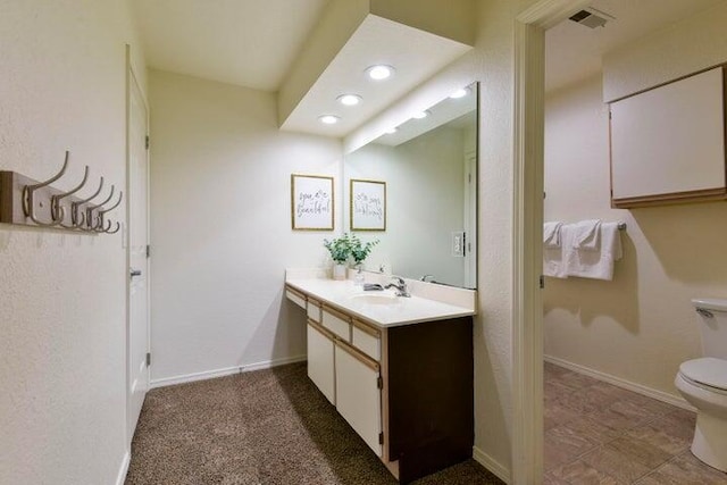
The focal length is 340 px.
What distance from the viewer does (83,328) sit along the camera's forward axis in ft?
3.69

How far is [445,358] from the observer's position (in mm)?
1727

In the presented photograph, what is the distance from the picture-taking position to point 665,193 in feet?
7.50

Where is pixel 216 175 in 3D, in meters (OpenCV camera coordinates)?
(-1.25, -0.57, 2.92)

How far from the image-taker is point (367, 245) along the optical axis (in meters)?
3.13

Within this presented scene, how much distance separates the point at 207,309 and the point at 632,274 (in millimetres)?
3387

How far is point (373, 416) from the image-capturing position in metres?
1.66

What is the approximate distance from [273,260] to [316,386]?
3.81 ft

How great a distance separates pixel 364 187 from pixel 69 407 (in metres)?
2.54

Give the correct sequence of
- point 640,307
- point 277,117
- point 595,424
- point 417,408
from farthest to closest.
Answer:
point 277,117 → point 640,307 → point 595,424 → point 417,408

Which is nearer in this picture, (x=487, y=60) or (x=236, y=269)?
(x=487, y=60)

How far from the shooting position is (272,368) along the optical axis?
309 centimetres

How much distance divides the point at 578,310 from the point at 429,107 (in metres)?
2.18

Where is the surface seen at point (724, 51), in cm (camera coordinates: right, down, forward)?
(215, -114, 204)

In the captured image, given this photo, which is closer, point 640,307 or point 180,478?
point 180,478

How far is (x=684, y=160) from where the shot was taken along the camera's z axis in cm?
220

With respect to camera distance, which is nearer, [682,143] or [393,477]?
[393,477]

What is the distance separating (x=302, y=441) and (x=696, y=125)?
3082 mm

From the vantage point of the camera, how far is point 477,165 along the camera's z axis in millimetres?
1843

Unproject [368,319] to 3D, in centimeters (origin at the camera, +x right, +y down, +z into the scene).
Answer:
(2, 37, 162)

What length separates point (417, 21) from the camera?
167cm

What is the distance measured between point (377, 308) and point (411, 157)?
133cm

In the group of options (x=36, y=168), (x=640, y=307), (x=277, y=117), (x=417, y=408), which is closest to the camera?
(x=36, y=168)
